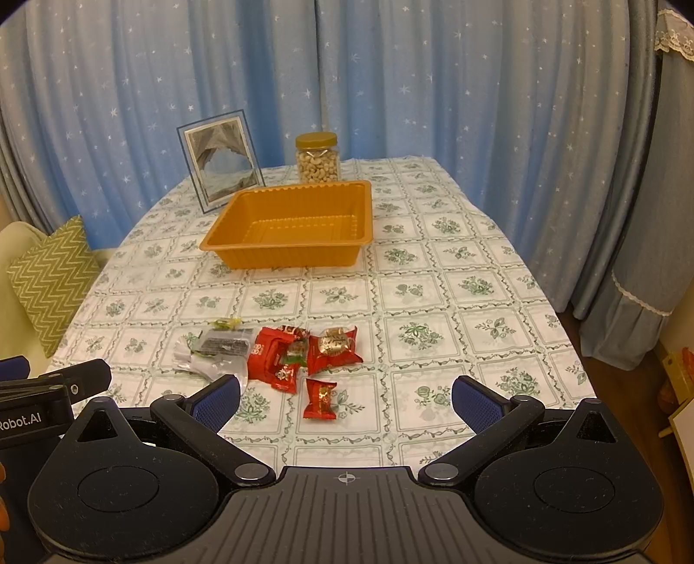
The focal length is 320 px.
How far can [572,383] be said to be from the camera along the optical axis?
0.993 ft

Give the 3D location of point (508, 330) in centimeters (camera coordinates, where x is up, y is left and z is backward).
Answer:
(-3.8, -20.9, -38.0)

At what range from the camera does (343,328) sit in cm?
41.2

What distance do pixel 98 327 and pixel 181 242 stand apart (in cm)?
25.7

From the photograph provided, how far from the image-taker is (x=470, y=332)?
0.384m

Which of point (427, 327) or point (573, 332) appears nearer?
point (427, 327)

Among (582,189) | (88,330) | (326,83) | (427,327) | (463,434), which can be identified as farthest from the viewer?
(582,189)

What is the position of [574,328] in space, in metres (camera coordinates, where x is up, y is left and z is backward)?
(-0.135, -1.120, -1.291)

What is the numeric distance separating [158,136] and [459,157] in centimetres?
102.6

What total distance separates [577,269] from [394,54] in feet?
3.817

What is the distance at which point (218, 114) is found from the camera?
0.834 m

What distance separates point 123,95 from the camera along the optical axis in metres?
0.726

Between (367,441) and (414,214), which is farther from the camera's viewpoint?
(414,214)

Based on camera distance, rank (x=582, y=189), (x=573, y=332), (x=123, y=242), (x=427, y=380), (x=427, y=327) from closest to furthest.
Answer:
(x=427, y=380) → (x=427, y=327) → (x=123, y=242) → (x=582, y=189) → (x=573, y=332)

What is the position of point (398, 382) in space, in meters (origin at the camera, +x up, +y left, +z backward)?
(-0.089, -0.058, -0.343)

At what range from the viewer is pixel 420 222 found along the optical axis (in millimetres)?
592

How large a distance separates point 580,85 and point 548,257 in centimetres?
78.3

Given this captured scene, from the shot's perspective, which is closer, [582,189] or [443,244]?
[443,244]

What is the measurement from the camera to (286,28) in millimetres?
633

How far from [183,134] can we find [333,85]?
0.453 meters

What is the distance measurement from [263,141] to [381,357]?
84.9cm

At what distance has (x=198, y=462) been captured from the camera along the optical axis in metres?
0.056

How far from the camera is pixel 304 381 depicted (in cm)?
35.3
